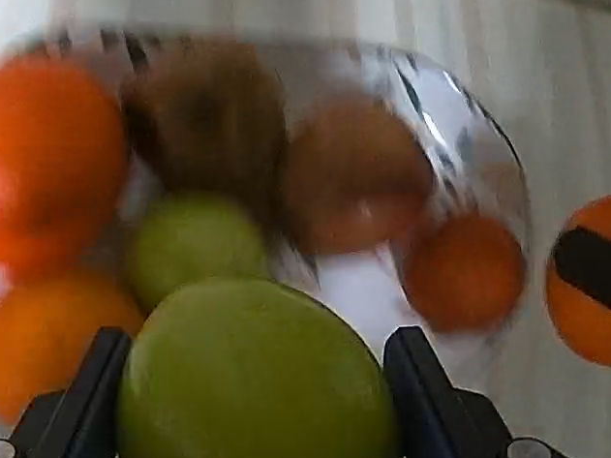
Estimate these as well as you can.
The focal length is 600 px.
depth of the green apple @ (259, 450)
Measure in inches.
3.3

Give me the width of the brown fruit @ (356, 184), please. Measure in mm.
62

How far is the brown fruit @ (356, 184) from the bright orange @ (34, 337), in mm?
131

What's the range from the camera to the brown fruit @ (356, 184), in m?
0.227

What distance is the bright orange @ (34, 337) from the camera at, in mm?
185

